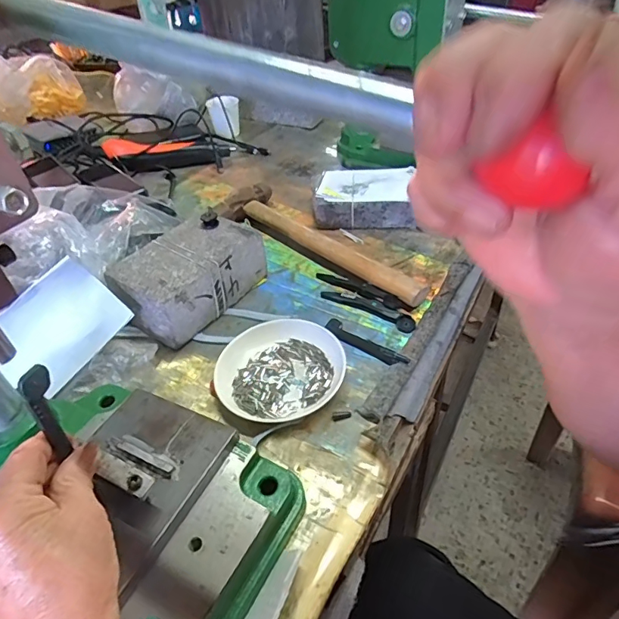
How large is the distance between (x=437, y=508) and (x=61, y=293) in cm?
74.7

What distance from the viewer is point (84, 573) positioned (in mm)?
218

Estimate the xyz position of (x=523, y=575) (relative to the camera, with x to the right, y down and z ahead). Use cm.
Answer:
(35.3, 43.9, 77.5)

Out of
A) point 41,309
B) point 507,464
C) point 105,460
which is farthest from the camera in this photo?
point 507,464

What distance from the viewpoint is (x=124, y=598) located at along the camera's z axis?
0.884ft

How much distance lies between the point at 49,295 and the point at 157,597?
278mm

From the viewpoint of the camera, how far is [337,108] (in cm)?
15.5

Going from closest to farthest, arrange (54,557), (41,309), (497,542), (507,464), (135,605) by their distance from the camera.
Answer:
(54,557) < (135,605) < (41,309) < (497,542) < (507,464)

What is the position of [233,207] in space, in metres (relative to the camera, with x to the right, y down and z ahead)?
(-0.102, -0.137, 0.630)

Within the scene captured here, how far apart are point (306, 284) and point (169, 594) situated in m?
0.34

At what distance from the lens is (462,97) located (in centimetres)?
12.3

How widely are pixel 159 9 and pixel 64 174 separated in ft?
2.36

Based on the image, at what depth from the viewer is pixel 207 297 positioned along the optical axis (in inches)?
19.04

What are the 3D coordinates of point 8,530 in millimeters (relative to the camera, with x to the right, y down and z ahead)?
(-137, 100, 213)

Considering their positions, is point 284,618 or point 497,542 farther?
point 497,542

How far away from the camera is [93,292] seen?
45.1cm

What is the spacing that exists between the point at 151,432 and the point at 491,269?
27.5cm

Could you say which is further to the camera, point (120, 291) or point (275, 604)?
point (120, 291)

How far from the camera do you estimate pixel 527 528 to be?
2.720 ft

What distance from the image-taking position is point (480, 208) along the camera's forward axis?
14.7 cm

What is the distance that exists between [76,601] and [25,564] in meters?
0.03

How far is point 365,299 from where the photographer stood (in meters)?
0.50

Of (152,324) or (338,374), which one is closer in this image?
(338,374)
